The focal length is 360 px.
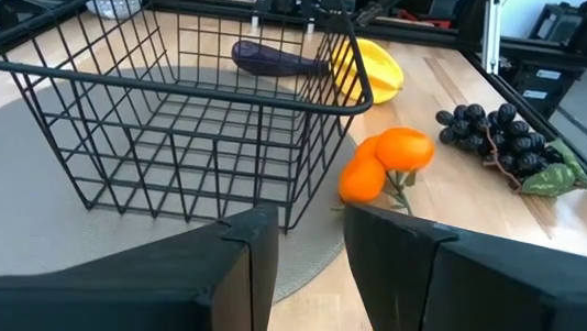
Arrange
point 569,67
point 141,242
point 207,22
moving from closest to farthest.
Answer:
point 141,242, point 207,22, point 569,67

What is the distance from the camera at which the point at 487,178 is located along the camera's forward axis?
0.395 metres

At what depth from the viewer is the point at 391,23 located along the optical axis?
780 millimetres

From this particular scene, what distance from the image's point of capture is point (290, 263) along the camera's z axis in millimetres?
268

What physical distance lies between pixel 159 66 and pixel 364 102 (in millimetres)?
364

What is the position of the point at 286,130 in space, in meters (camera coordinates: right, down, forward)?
(-0.009, -0.041, 0.412)

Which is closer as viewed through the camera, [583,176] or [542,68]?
[583,176]

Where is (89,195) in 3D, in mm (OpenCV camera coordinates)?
(-171, 25, 289)

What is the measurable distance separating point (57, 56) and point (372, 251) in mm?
566

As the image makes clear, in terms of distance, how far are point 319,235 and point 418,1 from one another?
838mm

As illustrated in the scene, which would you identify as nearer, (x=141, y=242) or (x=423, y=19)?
(x=141, y=242)

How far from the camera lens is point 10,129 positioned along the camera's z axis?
1.127ft

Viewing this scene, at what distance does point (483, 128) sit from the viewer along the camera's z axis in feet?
1.315

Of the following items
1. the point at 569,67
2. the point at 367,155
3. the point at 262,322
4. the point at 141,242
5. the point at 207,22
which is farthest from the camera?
the point at 569,67

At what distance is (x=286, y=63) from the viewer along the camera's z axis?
0.510 m

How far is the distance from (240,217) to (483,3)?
0.811m

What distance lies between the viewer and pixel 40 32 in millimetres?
548

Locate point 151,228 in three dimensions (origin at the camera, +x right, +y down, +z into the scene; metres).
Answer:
(-0.112, 0.049, 0.274)

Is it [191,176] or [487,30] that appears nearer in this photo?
[191,176]

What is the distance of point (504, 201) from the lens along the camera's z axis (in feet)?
1.203

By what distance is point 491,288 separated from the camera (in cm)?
4.8

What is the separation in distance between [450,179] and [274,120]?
8.17 inches

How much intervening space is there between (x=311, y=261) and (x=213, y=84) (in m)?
0.304
